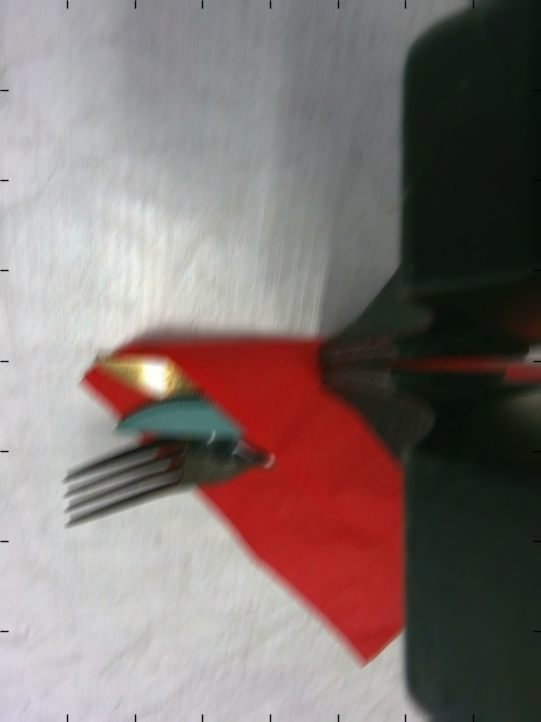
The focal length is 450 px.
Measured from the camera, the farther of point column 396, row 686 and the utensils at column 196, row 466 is point column 396, row 686.
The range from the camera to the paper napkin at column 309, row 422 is 6.1 in.
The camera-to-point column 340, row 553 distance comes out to 7.5 in.
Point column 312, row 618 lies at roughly 8.2 in from the camera.
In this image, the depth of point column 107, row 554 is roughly 6.7 in.
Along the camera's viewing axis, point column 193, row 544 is 6.9 in out.
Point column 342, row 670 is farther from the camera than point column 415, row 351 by 6.1 in.
